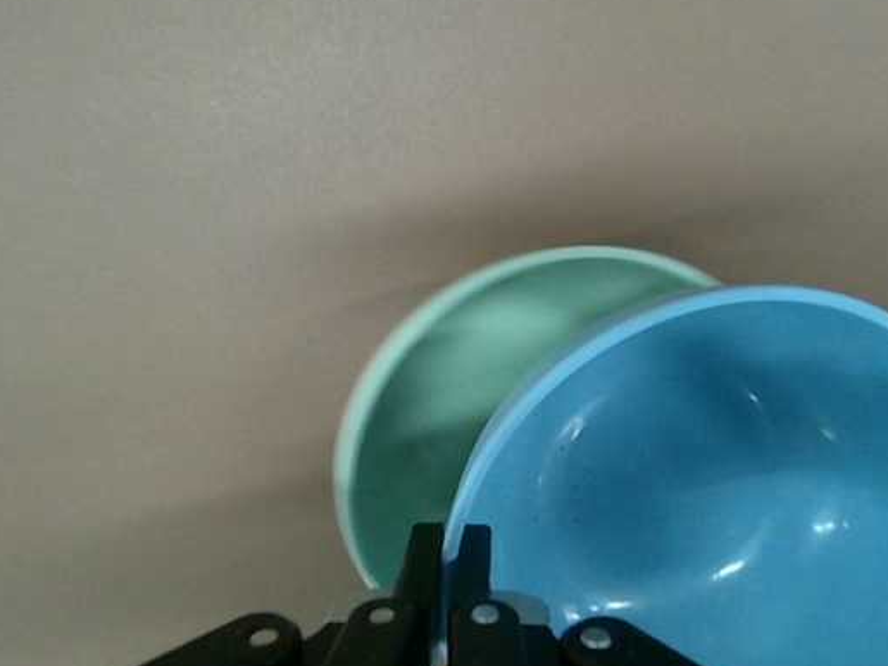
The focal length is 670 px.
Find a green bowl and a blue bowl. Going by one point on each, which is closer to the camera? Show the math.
Green bowl: pixel (423, 401), depth ≈ 22.4 cm
Blue bowl: pixel (752, 473), depth ≈ 18.1 cm
Comparison: 18.1 < 22.4
Closer to the camera: blue bowl
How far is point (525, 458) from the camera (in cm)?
18.0
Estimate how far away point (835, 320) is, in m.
0.146
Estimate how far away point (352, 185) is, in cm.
22.2
